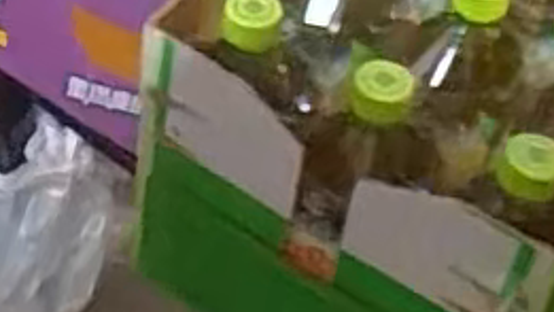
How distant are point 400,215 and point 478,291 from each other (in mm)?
51

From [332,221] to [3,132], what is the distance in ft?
1.875

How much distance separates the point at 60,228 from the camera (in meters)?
1.181

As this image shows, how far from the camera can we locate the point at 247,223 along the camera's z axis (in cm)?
68.2

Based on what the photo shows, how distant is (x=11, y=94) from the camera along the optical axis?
1.133 metres

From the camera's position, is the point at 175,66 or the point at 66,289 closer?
the point at 175,66

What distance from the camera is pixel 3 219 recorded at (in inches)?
45.57

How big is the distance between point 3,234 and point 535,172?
0.686m

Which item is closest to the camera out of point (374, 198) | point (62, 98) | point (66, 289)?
point (374, 198)

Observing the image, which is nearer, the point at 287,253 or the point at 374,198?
the point at 374,198

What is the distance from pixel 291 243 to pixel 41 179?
1.681 feet

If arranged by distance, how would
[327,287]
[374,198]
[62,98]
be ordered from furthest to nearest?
[62,98] > [327,287] > [374,198]

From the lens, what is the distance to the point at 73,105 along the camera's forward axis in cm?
83.7

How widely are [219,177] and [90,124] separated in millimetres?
195

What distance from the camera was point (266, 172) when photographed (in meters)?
0.653

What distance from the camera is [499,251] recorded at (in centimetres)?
57.3

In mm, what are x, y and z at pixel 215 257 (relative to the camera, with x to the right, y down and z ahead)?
(-36, 59, 717)

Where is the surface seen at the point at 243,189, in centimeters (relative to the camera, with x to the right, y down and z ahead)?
(-1.8, 1.8, 66.7)

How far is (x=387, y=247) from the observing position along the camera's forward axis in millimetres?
620

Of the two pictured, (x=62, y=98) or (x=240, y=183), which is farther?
(x=62, y=98)

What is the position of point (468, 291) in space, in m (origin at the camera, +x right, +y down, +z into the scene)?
(0.091, 0.065, 0.599)

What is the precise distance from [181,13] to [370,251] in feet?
0.537

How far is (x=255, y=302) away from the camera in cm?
72.2
